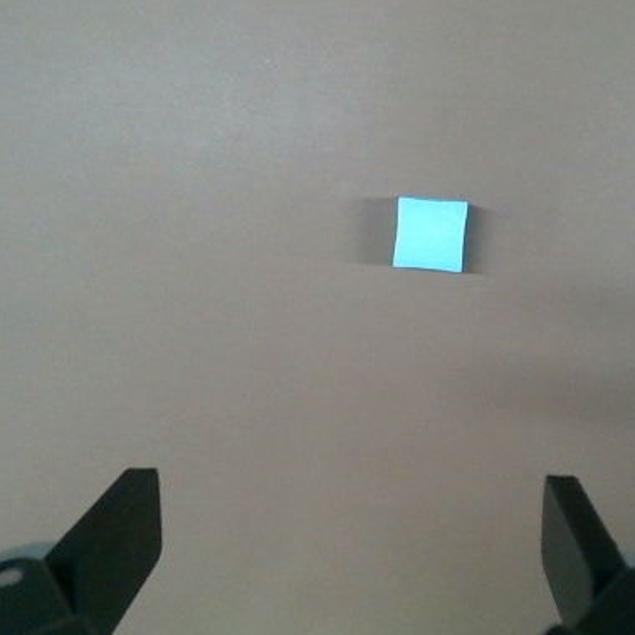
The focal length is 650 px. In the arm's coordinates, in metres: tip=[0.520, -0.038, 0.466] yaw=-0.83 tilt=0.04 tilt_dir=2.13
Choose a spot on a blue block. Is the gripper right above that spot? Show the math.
Blue block: pixel (430, 234)
Where the gripper would land: (403, 291)
Offset right in the picture ≈ 0.026 m
Offset up in the picture ≈ 0.056 m
Picture right, in the arm's axes = (cos(yaw), sin(yaw)) = (cos(-0.83), sin(-0.83)) = (0.675, -0.738)
Picture up, in the arm's axes = (-sin(yaw), cos(yaw)) = (0.738, 0.675)
Move = offset right × picture right + offset up × picture up = 0.026 × (0.675, -0.738) + 0.056 × (0.738, 0.675) = (0.059, 0.019) m
New position = tip + move = (0.520, -0.038) + (0.059, 0.019) = (0.579, -0.019) m
Distance to move = √(0.059² + 0.019²) = 0.062 m
Lined up (within 0.02 m)? 0.062 ≥ 0.02, so no
